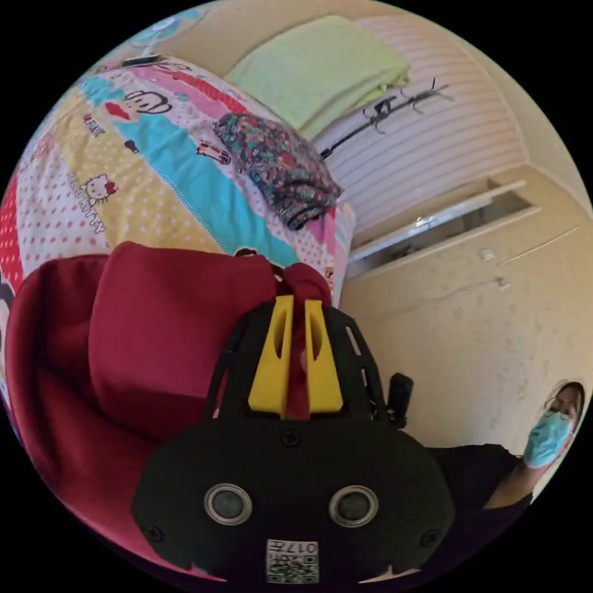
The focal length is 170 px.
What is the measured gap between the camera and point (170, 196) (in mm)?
191

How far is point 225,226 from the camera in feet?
0.813

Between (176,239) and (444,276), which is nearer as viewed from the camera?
(176,239)

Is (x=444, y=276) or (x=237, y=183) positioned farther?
(x=444, y=276)

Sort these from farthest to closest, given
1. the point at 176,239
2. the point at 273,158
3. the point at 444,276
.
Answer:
the point at 444,276 → the point at 273,158 → the point at 176,239

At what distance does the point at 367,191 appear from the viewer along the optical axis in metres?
1.869

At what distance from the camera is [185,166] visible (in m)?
0.214

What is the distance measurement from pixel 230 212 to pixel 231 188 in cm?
6.5

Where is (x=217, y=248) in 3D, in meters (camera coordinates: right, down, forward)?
(-0.119, -0.080, 0.230)

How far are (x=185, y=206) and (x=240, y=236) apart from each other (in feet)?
0.340

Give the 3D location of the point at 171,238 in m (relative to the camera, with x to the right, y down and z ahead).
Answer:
(-0.169, -0.085, 0.183)

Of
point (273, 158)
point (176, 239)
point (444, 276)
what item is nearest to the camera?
point (176, 239)

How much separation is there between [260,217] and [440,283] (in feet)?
4.249

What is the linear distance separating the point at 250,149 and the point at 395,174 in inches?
86.32

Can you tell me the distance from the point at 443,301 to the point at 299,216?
44.40 inches

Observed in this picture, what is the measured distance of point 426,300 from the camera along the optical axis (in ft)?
3.413

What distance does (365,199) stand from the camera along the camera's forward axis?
1962 mm

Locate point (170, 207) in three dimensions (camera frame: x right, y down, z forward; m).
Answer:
(-0.187, -0.139, 0.189)

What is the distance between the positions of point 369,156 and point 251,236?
2189mm

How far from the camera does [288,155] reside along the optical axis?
302 millimetres

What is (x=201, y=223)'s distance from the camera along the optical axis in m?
0.221

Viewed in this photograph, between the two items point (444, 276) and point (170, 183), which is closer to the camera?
point (170, 183)

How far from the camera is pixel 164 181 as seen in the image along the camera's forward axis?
0.185 meters
